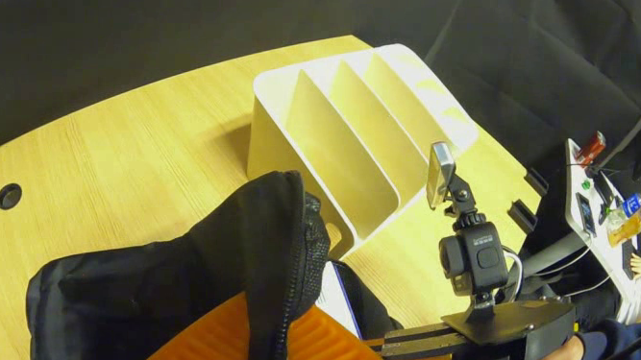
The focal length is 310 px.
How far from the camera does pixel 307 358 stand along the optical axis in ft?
0.285

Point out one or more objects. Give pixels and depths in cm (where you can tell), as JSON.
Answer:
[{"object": "white bookshelf", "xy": [355, 131]}, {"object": "wooden tabletop", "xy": [112, 170], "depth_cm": 39.1}]

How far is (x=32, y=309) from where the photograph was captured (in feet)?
0.650

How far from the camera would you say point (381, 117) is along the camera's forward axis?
1.408ft

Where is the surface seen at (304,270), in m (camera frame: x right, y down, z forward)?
(-0.006, 0.041, 0.117)

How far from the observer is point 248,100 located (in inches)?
22.02

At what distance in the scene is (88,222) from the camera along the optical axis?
0.335 m

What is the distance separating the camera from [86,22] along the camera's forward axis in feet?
0.962

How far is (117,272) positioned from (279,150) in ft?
0.818

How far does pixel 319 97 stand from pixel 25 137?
523 mm

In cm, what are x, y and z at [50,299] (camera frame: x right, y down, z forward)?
(-28.9, 15.7, 21.6)

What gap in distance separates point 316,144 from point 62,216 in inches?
15.53

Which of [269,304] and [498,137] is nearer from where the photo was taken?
[269,304]

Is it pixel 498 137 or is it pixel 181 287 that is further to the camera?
pixel 498 137

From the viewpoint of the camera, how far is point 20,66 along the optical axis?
10.04 inches

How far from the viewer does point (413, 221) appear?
51.9 cm

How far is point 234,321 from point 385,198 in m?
0.303

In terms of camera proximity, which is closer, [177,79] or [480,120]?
[177,79]
